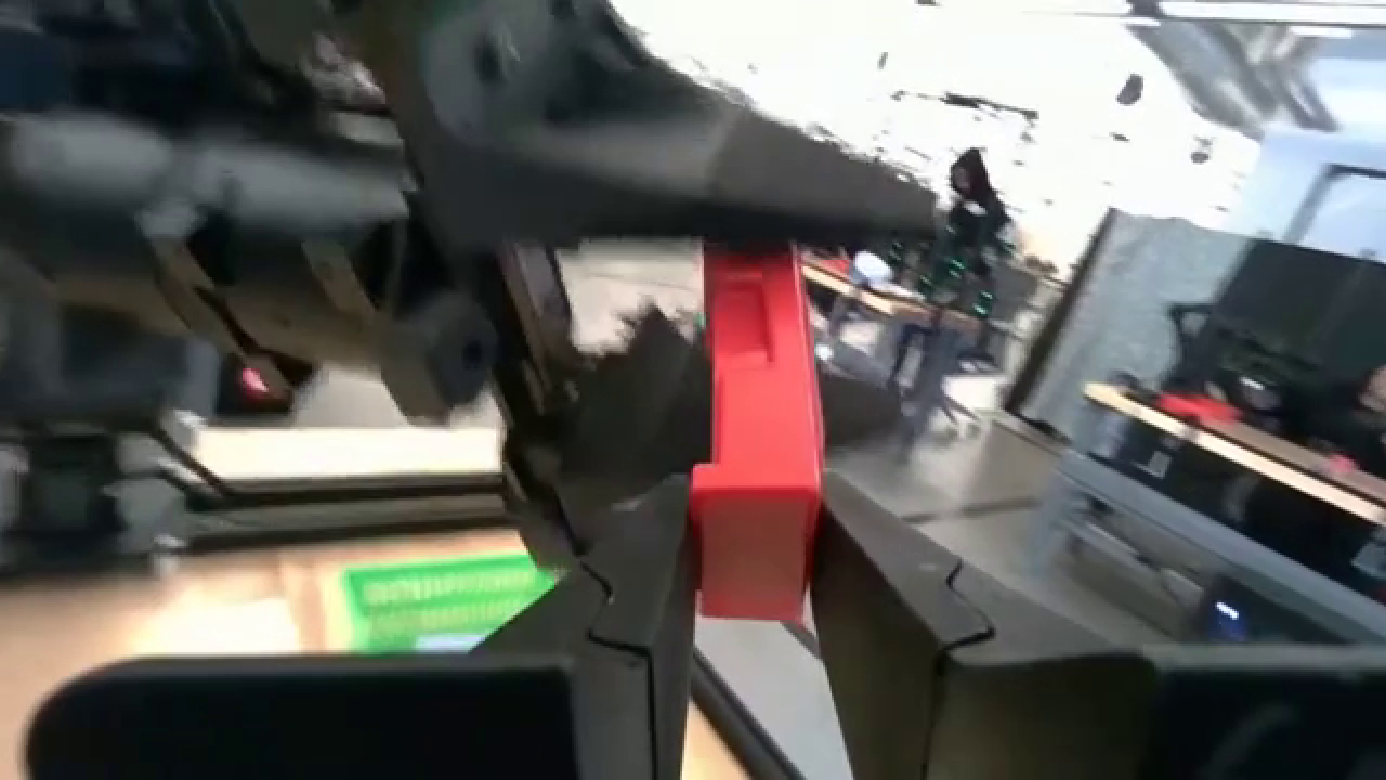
Q: Edge to edge, how wide is the held red block (mm)?
A: 14 millimetres
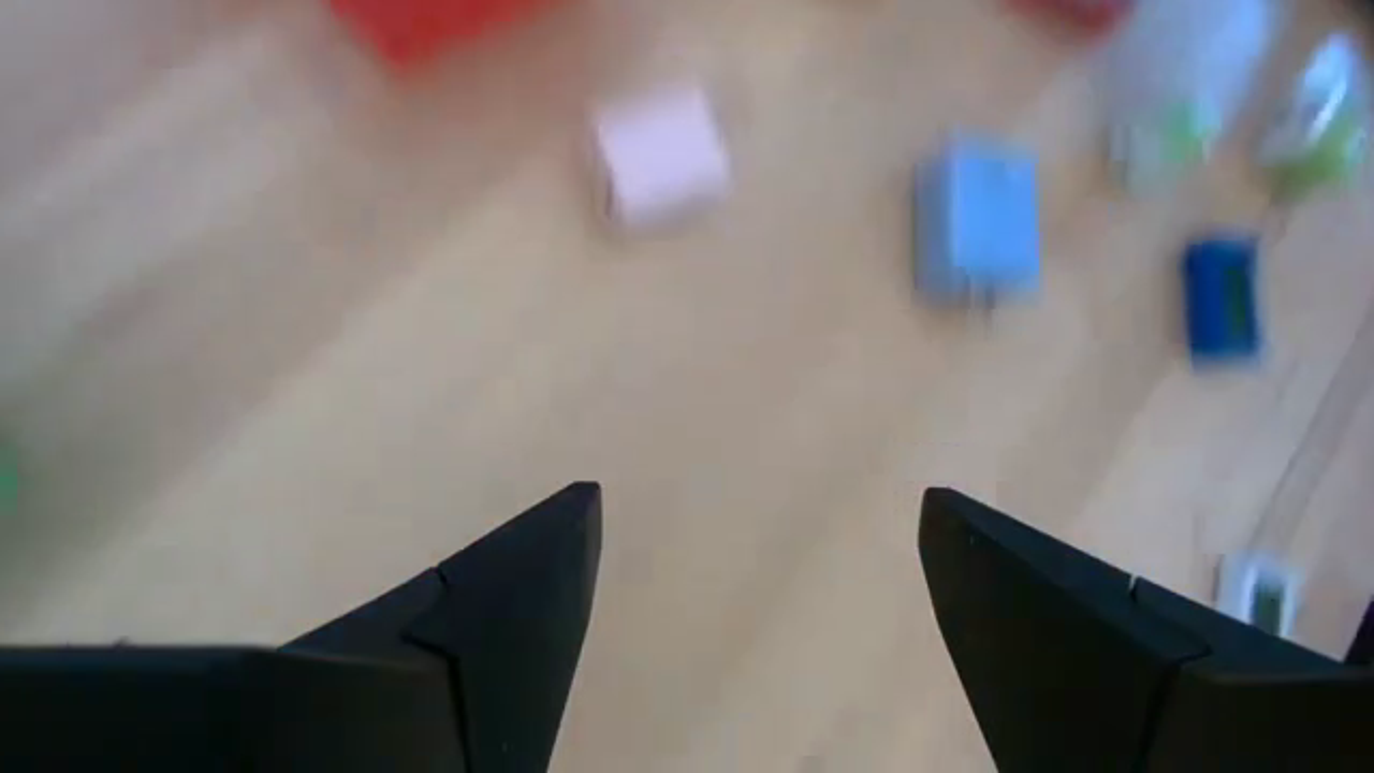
Q: Edge to edge, how wide is the pink block?
(a) 335 millimetres (b) 169 millimetres (c) 85 millimetres (d) 43 millimetres
A: d
